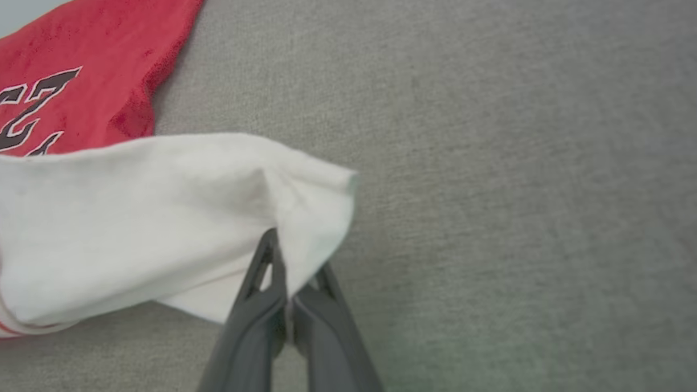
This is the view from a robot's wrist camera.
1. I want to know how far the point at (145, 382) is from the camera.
12.5 centimeters.
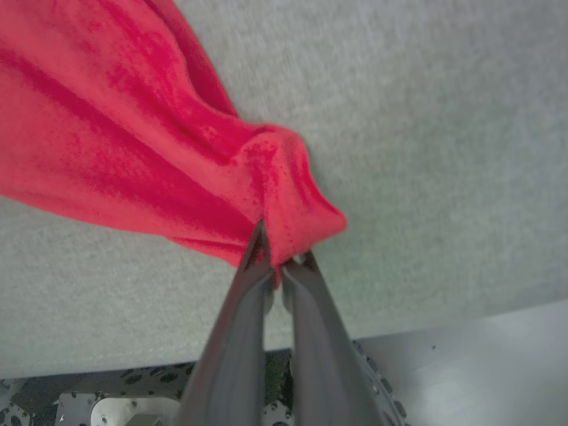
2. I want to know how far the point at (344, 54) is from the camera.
9.3 centimeters.
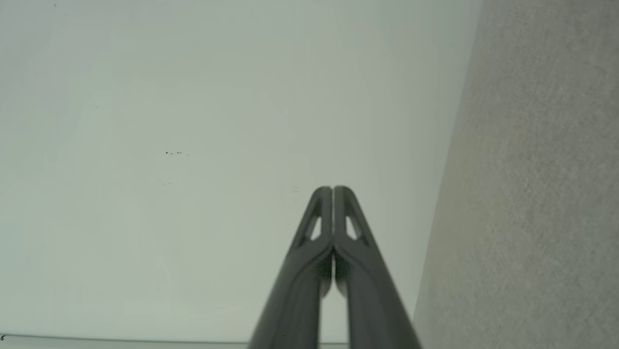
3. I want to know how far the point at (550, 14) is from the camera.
19.9 centimeters.
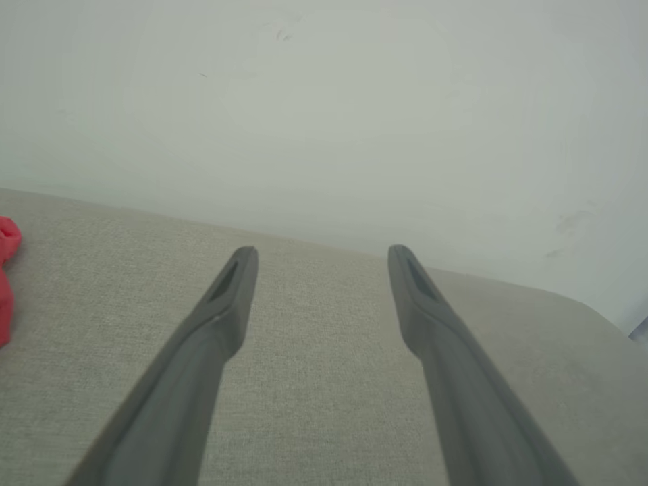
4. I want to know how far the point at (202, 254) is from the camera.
38.6 centimeters.
